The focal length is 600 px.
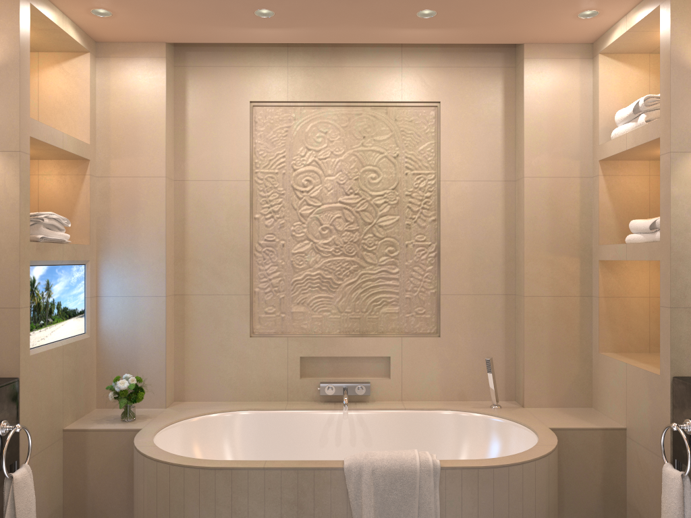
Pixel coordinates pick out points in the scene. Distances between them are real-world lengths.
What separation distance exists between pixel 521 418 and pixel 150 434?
1790mm

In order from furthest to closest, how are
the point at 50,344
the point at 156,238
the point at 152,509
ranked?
1. the point at 156,238
2. the point at 50,344
3. the point at 152,509

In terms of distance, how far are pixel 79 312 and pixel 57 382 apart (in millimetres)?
408

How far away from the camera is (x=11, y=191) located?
2.44 m

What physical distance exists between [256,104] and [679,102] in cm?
210

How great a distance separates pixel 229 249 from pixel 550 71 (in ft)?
6.57

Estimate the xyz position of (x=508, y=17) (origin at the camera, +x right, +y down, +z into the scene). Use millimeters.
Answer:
(781, -1160, 2868)

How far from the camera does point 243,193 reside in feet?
11.0

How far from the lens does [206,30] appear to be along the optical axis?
9.97 ft

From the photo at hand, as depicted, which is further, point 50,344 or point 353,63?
point 353,63

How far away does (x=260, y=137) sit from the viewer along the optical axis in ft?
11.1

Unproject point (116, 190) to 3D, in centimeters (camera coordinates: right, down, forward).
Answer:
(-122, -37, 320)

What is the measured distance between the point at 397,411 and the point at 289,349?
69 centimetres

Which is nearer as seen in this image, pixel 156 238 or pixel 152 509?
pixel 152 509

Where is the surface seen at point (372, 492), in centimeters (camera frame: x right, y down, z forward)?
(10, 87, 224)

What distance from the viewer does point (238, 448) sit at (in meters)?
3.12

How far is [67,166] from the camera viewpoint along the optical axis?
123 inches

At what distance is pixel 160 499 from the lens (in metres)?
2.38

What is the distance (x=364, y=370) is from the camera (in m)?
3.40

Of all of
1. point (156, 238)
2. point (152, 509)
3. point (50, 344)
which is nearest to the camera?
point (152, 509)

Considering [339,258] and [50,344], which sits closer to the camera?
[50,344]

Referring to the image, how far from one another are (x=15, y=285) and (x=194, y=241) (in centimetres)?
106

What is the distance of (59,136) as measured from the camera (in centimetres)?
279
